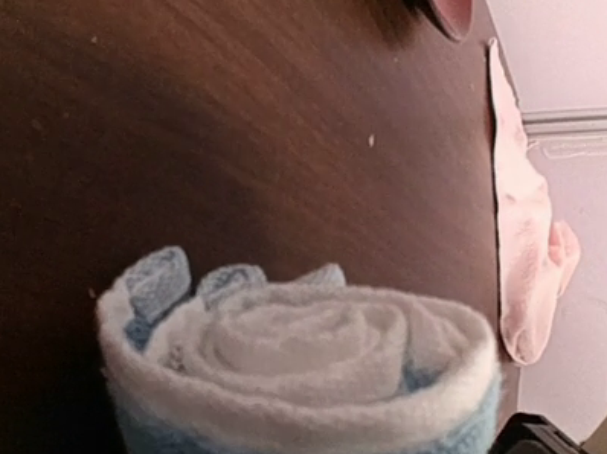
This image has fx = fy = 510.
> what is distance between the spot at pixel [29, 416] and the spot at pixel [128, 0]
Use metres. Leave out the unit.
0.077
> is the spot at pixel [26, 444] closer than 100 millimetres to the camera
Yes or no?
yes
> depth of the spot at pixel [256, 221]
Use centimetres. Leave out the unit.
12.6
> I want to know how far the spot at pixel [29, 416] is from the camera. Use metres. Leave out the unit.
0.070
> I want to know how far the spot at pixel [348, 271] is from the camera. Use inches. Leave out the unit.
6.7
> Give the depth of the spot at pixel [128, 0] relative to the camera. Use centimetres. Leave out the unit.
9.1
